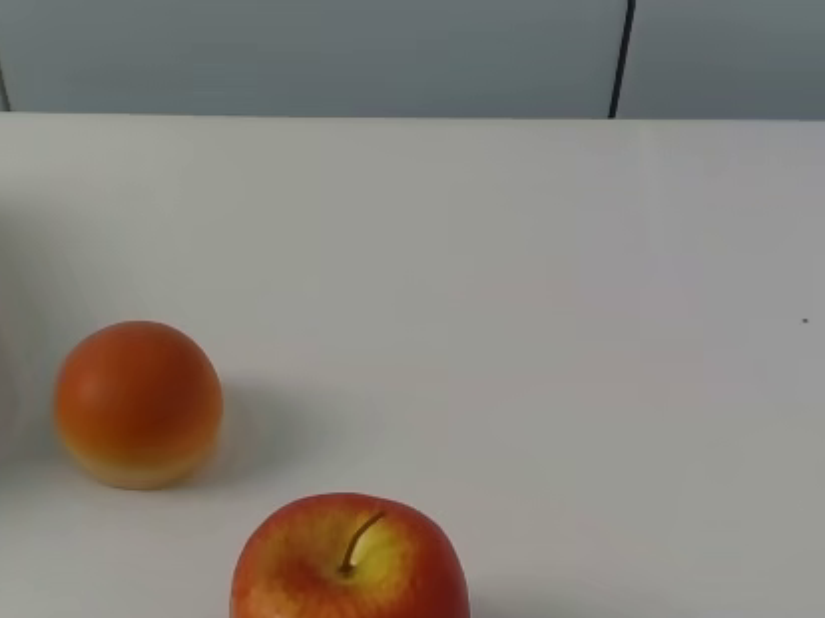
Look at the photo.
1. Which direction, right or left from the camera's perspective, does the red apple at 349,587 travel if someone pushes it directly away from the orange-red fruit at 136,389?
right
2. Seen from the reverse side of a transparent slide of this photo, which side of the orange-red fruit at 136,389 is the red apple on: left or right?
left
